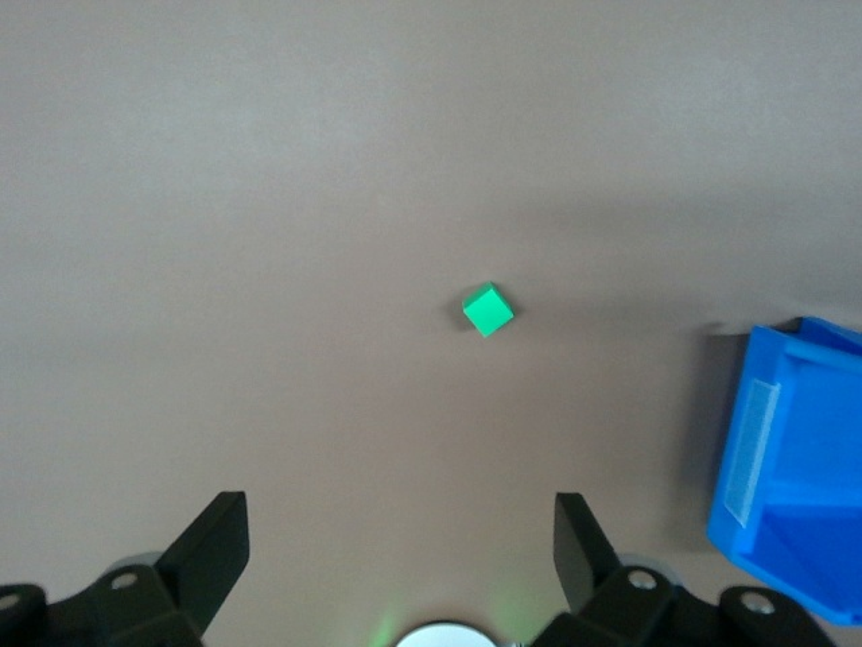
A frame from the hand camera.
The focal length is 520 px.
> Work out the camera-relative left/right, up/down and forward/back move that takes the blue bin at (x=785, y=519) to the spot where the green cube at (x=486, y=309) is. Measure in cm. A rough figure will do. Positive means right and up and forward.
-34, 23, -8
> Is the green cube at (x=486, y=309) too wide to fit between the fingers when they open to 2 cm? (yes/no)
yes
